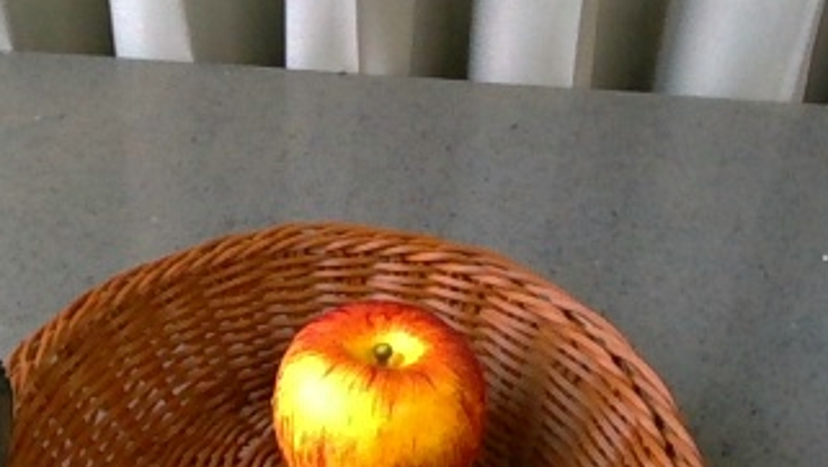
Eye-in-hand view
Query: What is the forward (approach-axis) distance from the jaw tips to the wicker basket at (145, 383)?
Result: 0.228 m or so.
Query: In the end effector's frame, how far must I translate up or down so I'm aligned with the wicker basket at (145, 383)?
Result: It's 0.201 m down in the gripper's frame.
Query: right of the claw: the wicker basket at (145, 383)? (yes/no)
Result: No
